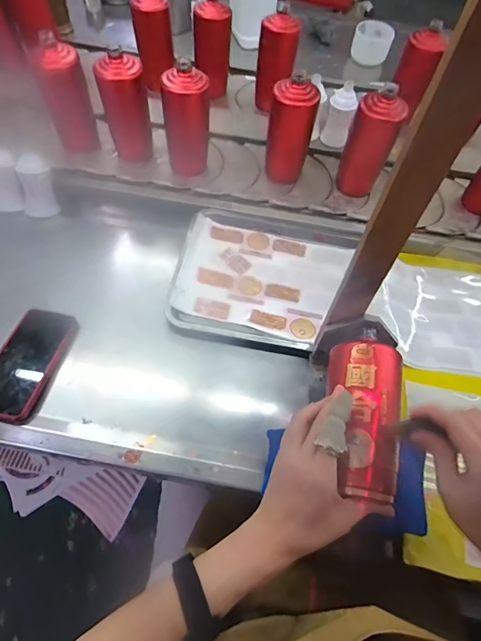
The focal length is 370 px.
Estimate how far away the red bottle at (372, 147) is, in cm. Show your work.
Endpoints: (392, 83), (353, 197)
Physical span ≈ 21.6 cm
Span in the image = sqrt((392 - 353)^2 + (197 - 83)^2) = 120 px
Depth = focal length * physical span / span in the image = 370 * 21.6 / 120 = 66.6 cm
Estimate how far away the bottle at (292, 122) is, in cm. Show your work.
Endpoints: (300, 75), (282, 184)
Physical span ≈ 20.2 cm
Span in the image = sqrt((300 - 282)^2 + (184 - 75)^2) = 110 px
Depth = focal length * physical span / span in the image = 370 * 20.2 / 110 = 67.9 cm
